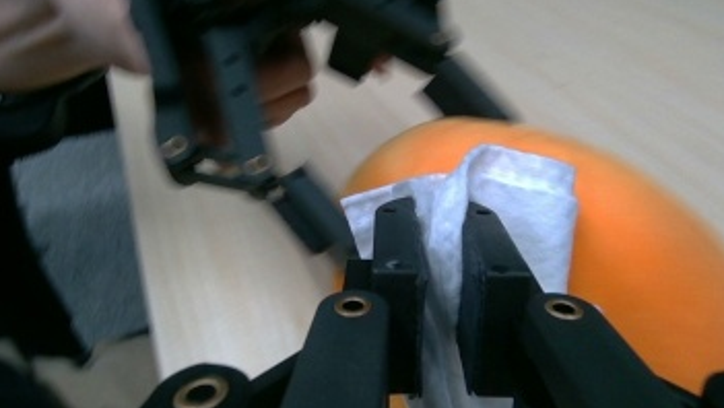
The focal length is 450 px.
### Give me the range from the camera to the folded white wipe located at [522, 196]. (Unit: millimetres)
101 millimetres.

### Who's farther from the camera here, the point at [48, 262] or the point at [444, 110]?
The point at [48, 262].

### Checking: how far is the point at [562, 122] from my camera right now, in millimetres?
316 millimetres.

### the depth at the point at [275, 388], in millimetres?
62 millimetres.

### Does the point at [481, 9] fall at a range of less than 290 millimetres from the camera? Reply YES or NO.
NO.

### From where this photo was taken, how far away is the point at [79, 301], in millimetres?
1085 millimetres.

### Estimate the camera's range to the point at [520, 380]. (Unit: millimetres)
69 millimetres.

